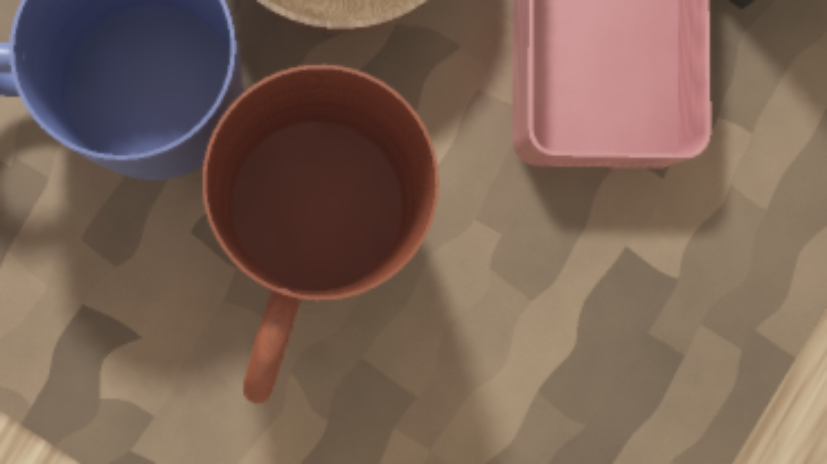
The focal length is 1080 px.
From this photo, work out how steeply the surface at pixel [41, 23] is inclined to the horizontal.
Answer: 89 degrees
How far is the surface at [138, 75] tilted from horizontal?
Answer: 0 degrees
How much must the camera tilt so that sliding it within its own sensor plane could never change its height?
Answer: 7 degrees
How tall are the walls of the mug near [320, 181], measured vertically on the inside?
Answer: 8.9 centimeters
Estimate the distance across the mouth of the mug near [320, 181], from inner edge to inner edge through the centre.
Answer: 7.0 centimeters
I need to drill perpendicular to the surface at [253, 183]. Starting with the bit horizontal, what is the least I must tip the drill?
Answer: 90 degrees
